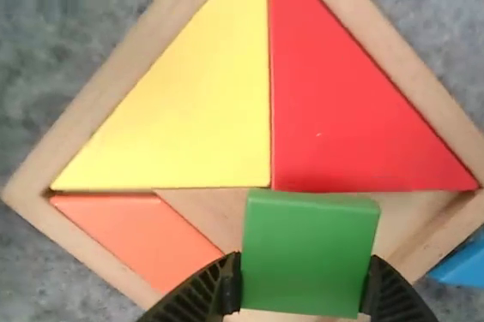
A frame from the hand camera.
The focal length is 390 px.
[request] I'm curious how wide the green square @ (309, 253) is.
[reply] 35 mm.
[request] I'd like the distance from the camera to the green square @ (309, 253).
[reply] 110 mm.
